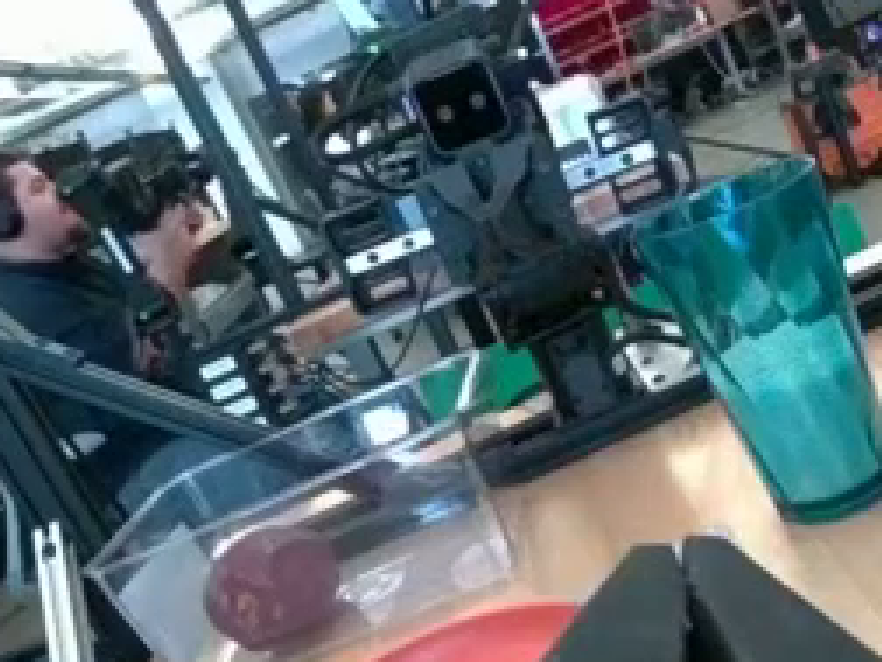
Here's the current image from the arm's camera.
After flipping this image so left swaps with right, is the bluish tumbler on the left or right?
Left.
Which side, right or left, should the arm veer to avoid clipping the bluish tumbler?
Left.
